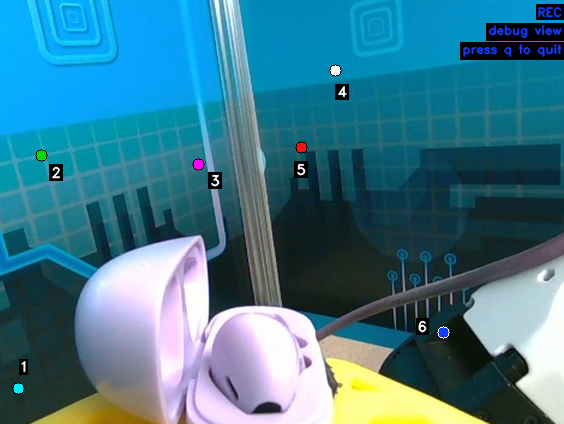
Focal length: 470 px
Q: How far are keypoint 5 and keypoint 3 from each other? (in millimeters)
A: Approx. 176 mm.
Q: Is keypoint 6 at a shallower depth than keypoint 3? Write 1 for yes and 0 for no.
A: 1
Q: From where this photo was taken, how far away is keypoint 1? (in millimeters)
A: Approx. 543 mm.
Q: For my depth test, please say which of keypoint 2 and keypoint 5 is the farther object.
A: Keypoint 5.
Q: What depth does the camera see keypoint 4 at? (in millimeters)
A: Approx. 725 mm.
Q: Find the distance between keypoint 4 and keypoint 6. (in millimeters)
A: Approx. 578 mm.
